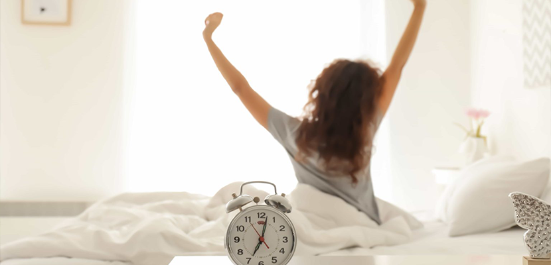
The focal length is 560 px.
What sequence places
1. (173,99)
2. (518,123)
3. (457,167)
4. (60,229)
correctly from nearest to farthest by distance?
1. (60,229)
2. (518,123)
3. (457,167)
4. (173,99)

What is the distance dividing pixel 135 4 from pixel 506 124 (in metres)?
2.72

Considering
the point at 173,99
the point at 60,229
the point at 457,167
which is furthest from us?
the point at 173,99

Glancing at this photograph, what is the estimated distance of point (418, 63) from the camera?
412cm

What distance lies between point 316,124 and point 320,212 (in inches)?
12.3

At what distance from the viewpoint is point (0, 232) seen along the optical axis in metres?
3.34

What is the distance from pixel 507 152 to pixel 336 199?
1.54 m

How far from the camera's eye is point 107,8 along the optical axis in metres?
4.16

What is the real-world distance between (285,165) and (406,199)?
0.93 meters

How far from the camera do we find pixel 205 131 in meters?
4.18

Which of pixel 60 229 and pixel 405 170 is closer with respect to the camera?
pixel 60 229

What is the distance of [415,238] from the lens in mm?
2008

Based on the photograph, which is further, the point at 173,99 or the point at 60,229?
the point at 173,99

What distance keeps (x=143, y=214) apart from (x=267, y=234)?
1240 millimetres

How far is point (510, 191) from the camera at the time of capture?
197 cm

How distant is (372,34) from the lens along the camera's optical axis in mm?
4207

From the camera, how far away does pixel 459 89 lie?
409 cm

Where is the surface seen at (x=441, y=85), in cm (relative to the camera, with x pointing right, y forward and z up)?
(121, 410, 34)

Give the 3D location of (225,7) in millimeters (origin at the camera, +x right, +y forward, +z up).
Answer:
(-378, 4223, 945)

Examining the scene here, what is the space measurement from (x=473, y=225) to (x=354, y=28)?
251 centimetres

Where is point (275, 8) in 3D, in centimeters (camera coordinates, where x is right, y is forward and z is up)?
(0, 421, 93)

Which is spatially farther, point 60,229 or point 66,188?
point 66,188

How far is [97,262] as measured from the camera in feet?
5.18
